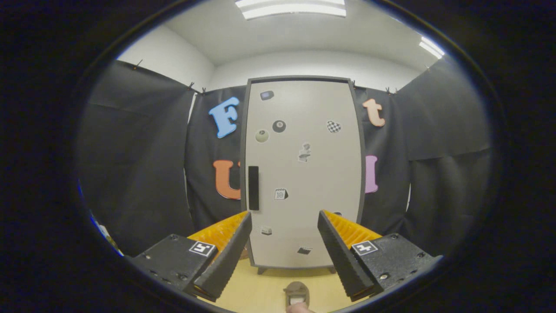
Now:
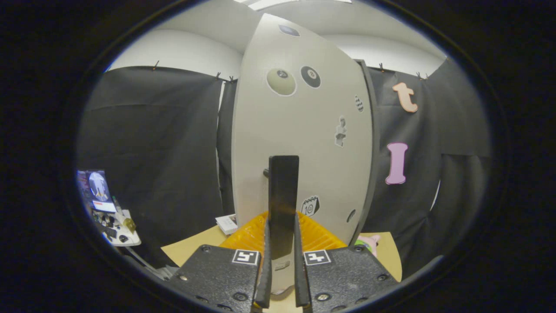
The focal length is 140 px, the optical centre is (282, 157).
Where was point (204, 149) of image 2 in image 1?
[173, 164]
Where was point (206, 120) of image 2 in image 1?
[176, 134]
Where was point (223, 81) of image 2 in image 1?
[195, 92]
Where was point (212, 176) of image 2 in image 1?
[181, 192]
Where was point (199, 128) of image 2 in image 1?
[168, 141]
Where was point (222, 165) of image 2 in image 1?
[189, 181]
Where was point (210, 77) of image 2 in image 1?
[183, 86]
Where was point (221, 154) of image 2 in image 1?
[188, 170]
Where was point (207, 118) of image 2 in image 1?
[177, 131]
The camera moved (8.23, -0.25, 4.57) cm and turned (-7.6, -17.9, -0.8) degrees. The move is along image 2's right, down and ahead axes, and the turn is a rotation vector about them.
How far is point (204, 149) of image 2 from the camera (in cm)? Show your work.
Same point in image 1: (173, 164)
Lens distortion: too large to triangulate
Depth ≈ 102.0 cm
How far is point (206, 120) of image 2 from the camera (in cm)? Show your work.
Same point in image 1: (176, 134)
Lens distortion: too large to triangulate
Depth ≈ 100.8 cm
